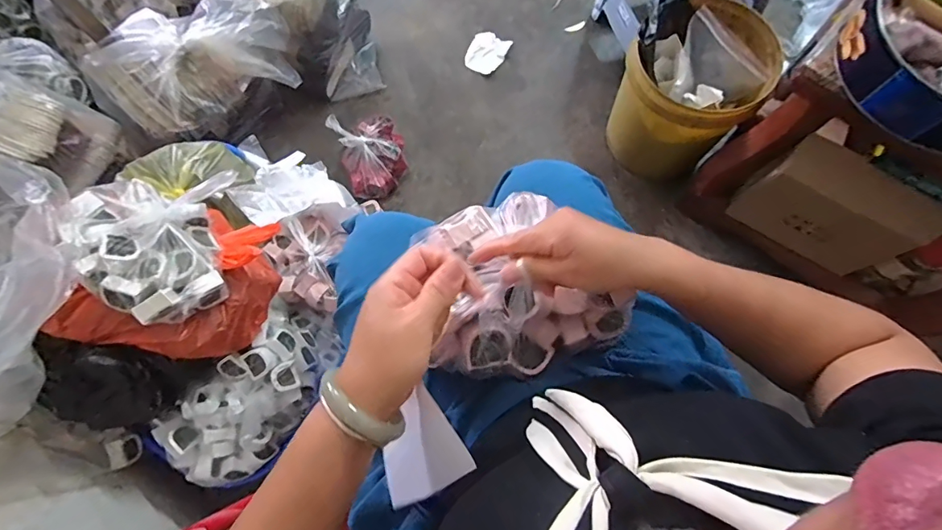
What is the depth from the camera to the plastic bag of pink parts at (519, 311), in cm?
46.2
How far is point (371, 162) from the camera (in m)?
1.060
